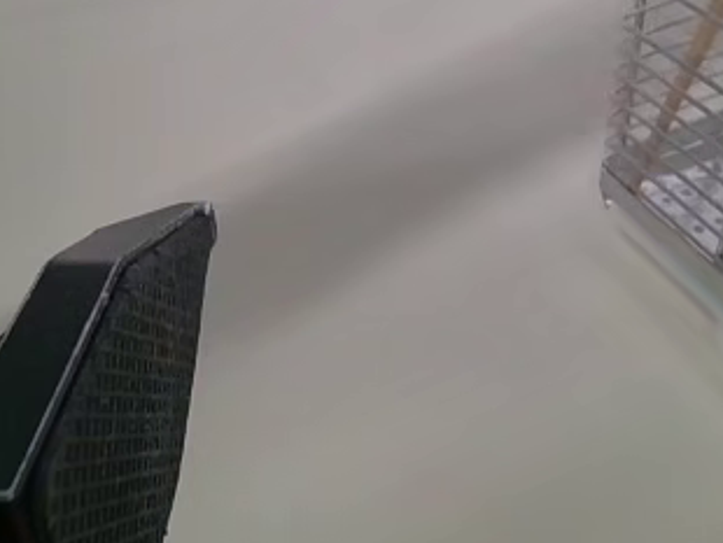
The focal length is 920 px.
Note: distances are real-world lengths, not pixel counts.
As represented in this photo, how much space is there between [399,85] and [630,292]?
16.0cm

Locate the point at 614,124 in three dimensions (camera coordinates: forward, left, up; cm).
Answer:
(33.7, -9.3, 5.4)

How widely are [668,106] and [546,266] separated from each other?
7.3cm

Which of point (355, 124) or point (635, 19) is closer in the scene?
point (635, 19)

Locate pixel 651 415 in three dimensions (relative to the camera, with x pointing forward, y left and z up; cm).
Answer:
(29.5, -9.1, -4.5)

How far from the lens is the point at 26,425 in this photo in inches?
2.44

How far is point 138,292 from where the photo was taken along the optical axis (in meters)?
0.077

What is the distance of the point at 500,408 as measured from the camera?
11.78 inches

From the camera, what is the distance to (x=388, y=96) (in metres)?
0.426

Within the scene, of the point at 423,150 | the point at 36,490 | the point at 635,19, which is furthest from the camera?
the point at 423,150

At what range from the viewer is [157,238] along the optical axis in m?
0.084

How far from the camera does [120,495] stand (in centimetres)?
7.3

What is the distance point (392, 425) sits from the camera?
297mm

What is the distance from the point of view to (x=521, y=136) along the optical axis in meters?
0.401

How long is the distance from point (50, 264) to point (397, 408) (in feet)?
0.759

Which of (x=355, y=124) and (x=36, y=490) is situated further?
(x=355, y=124)

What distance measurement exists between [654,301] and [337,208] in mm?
126

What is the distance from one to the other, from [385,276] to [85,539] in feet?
0.915

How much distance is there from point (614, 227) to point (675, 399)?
81 millimetres

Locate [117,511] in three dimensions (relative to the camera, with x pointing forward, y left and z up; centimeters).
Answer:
(7.2, 1.9, -1.8)

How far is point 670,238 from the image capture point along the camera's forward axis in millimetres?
342

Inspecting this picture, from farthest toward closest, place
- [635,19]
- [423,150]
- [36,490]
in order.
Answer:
1. [423,150]
2. [635,19]
3. [36,490]

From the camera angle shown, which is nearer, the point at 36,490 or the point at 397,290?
the point at 36,490
